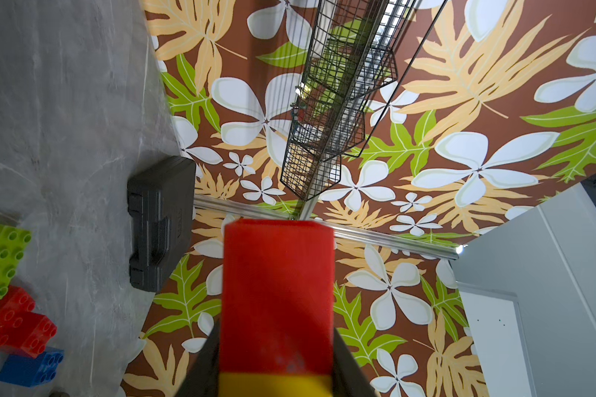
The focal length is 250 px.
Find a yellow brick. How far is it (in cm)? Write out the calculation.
Location: (262, 395)
Opposite edges: (218, 394), (331, 394)
Apparent size = 331 - 218 = 113 px
True size ~ 3.1 cm
Distance = focal length * true size / apparent size = 250 * 3.1 / 113 = 6.9 cm
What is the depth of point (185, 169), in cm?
54.9
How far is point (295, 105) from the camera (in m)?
0.39
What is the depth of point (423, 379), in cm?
67.0
